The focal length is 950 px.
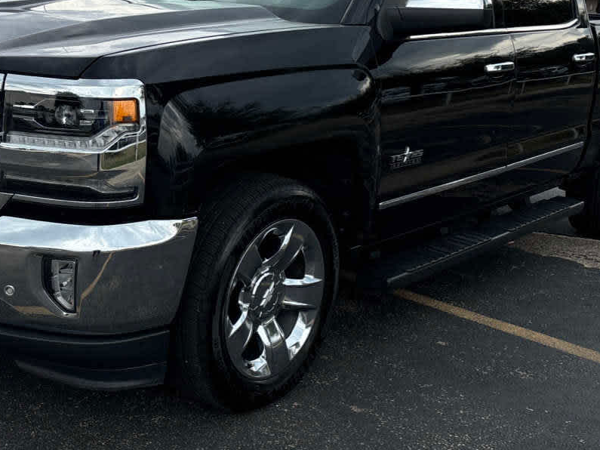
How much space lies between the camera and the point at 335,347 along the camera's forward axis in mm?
4466

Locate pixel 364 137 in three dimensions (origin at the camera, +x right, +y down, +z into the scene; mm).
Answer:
(257, -353, 3854)

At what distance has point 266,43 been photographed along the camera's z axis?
3446mm

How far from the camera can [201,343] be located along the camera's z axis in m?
3.29

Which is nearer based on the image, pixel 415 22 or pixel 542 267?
pixel 415 22

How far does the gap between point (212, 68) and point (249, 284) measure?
0.83 meters

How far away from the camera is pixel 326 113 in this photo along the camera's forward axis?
362 cm

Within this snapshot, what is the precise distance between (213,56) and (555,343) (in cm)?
255

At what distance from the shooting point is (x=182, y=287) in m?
3.15

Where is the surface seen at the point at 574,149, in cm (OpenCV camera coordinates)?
(165, -46, 584)

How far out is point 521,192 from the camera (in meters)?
5.40

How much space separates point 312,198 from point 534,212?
7.88ft

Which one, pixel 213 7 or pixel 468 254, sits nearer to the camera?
pixel 213 7

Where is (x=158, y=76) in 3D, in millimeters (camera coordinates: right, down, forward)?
(-447, -470, 2968)

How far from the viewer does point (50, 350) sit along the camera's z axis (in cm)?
301

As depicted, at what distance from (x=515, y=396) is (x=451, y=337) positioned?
2.05ft

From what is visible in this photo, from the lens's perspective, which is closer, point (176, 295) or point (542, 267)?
point (176, 295)

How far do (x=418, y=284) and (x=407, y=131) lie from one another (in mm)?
1584

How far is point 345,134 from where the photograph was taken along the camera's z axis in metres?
3.73

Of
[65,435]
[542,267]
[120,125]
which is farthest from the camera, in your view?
[542,267]

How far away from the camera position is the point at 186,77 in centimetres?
306

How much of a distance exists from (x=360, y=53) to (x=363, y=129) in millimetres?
305

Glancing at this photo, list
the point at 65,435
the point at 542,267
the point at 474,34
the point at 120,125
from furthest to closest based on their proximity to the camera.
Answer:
the point at 542,267 > the point at 474,34 > the point at 65,435 > the point at 120,125
